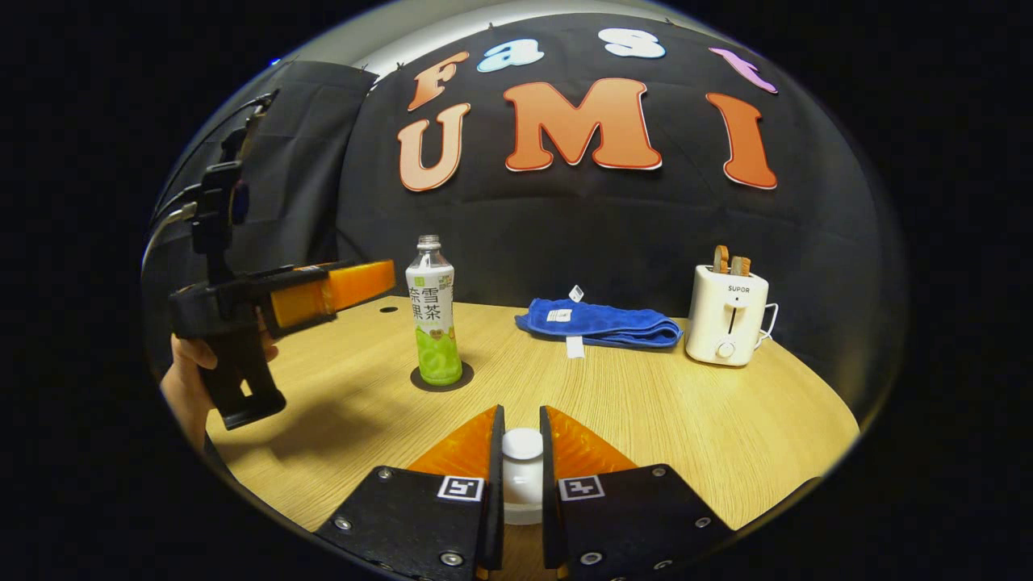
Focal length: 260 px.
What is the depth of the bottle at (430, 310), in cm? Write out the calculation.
Actual size ≈ 4.9 cm
Opposite edges: (413, 312), (453, 309)
Size in the image = sqrt((453 - 413)^2 + (312 - 309)^2) = 40 px
Distance from the camera = focal length * actual size / size in the image = 260 * 4.9 / 40 = 31.9 cm
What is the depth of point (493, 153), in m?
0.579
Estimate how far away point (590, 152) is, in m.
0.485
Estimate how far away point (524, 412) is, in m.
0.262
